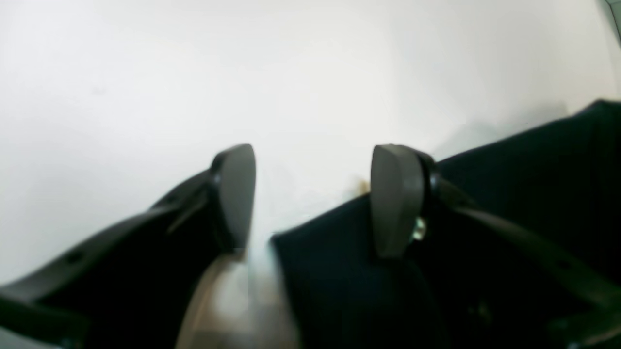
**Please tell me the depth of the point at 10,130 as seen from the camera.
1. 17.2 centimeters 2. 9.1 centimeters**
2

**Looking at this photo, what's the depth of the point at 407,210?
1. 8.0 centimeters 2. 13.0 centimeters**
1

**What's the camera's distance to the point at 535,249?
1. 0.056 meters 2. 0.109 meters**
1

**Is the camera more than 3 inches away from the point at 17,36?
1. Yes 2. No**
1

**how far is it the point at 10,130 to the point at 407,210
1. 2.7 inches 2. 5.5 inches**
2

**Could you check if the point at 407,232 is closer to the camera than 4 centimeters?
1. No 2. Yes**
1

